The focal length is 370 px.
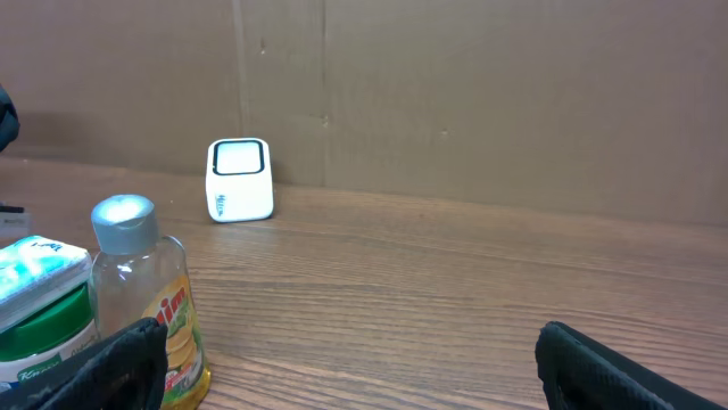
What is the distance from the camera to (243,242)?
0.479 meters

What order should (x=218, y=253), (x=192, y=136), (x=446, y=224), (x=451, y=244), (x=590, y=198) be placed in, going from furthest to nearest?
(x=192, y=136)
(x=590, y=198)
(x=446, y=224)
(x=451, y=244)
(x=218, y=253)

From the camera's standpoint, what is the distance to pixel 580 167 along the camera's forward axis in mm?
560

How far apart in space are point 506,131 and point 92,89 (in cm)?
72.5

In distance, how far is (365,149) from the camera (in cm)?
61.4

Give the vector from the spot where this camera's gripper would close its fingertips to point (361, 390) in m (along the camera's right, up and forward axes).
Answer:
(0.001, -0.112, 0.195)

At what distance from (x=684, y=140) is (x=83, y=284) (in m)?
0.716

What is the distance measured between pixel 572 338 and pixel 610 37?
1.824 feet

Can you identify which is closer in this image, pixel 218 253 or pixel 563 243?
pixel 218 253

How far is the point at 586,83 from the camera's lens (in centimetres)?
51.4

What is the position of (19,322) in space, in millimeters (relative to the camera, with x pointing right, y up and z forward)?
(-204, -71, 219)

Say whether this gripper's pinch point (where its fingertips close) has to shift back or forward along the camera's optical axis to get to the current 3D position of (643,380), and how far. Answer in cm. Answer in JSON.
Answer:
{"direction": "back", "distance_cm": 3.1}

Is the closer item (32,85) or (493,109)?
(493,109)

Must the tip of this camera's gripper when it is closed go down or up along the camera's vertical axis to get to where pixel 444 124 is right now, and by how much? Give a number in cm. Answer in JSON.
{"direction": "up", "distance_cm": 15.7}

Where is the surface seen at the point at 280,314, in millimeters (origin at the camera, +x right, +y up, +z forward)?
(-79, -109, 362)

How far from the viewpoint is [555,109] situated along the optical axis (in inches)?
21.05

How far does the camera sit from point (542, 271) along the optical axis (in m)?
0.442

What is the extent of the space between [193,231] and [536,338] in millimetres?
429

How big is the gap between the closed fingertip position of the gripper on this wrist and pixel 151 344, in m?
0.051

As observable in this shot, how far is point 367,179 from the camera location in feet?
2.080

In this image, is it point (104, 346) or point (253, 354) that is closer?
point (104, 346)

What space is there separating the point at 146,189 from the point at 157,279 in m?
0.469

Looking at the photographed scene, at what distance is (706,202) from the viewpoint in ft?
1.791

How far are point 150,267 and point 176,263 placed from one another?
1.7 cm

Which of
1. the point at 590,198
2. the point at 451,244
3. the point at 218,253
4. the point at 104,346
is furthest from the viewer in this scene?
the point at 590,198

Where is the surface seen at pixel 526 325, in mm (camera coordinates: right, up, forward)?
(162, -119, 360)

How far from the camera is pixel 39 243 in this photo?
0.260 metres
